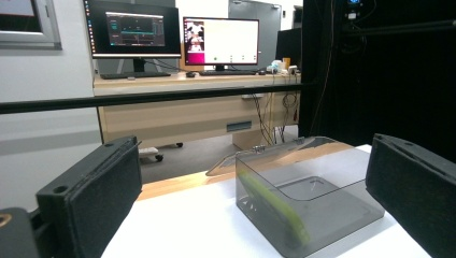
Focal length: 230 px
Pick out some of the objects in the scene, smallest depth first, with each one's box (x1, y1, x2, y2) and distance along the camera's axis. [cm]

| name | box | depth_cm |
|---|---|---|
| green object | [238, 170, 311, 245] | 36.6 |
| transparent gray plastic box | [236, 137, 385, 257] | 46.6 |
| wooden desk | [138, 142, 353, 201] | 56.6 |
| wooden desk | [94, 73, 300, 148] | 148.9 |
| black keyboard | [100, 72, 171, 80] | 156.2 |
| black computer monitor | [84, 0, 181, 72] | 162.9 |
| black keyboard | [198, 70, 256, 76] | 183.5 |
| black computer monitor | [183, 17, 259, 71] | 184.7 |
| black computer monitor | [275, 28, 302, 70] | 217.5 |

